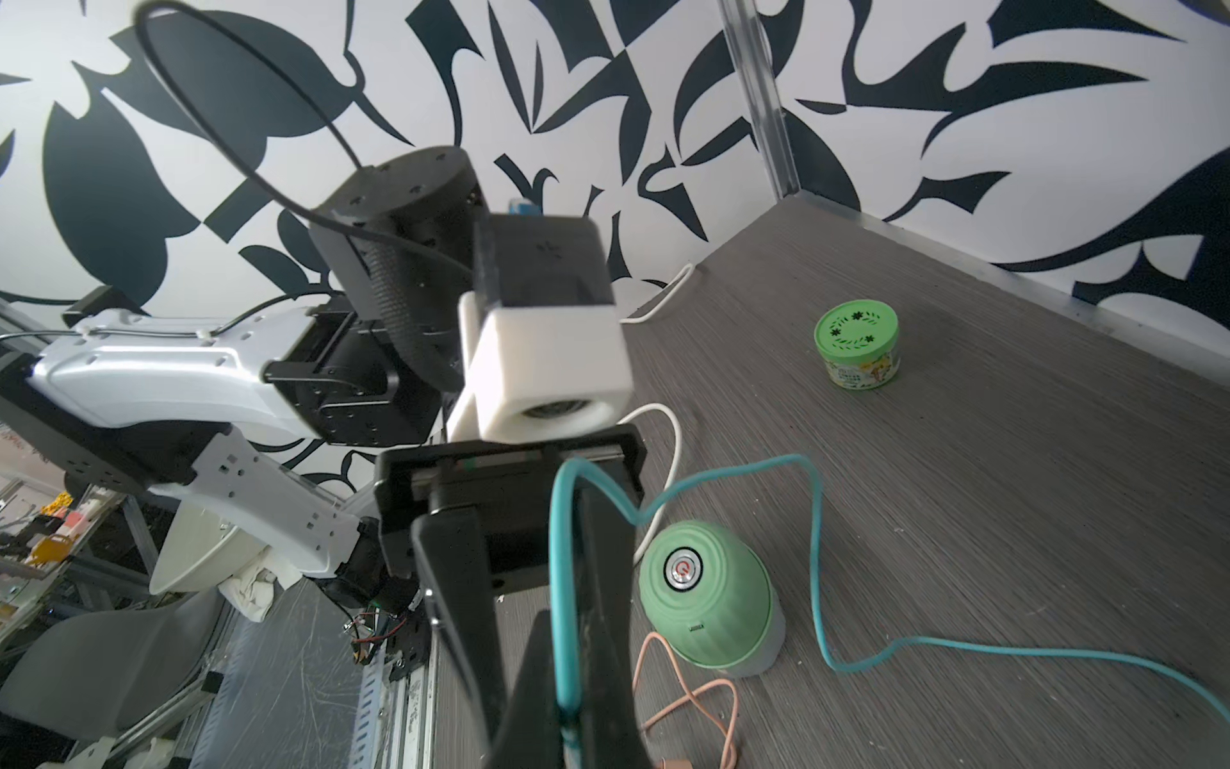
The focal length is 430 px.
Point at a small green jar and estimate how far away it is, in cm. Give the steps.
Pixel: (858, 343)
Endpoints: (856, 300), (858, 389)
Span in pixels = sqrt((858 - 856)**2 + (389 - 300)**2) = 89 px
Real span ~ 8.1 cm
Distance = focal length * real span / span in pixels = 430 * 8.1 / 89 = 39.1 cm
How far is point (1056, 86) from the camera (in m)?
0.317
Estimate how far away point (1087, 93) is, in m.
0.303
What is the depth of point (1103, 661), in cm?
24.8
